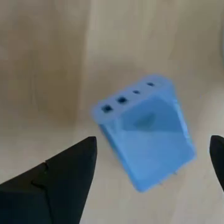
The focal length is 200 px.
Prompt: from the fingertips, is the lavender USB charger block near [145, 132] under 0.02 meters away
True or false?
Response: True.

